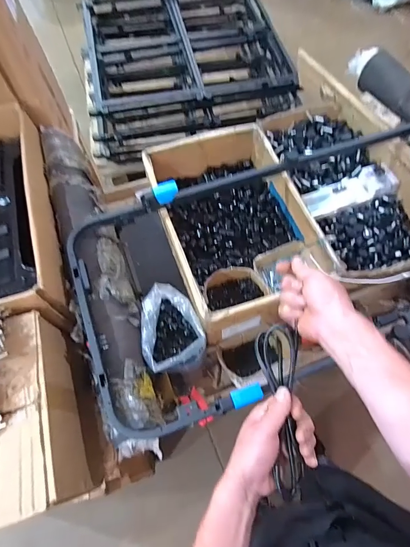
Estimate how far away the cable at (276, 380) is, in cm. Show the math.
Edges: (280, 325), (285, 500)
Physical size ~ 24.9 cm
Apparent size = sqrt((285 - 280)**2 + (500 - 325)**2) = 175 px
Focal length ~ 330 px
Distance from the camera = focal length * physical size / apparent size = 330 * 24.9 / 175 = 47.0 cm
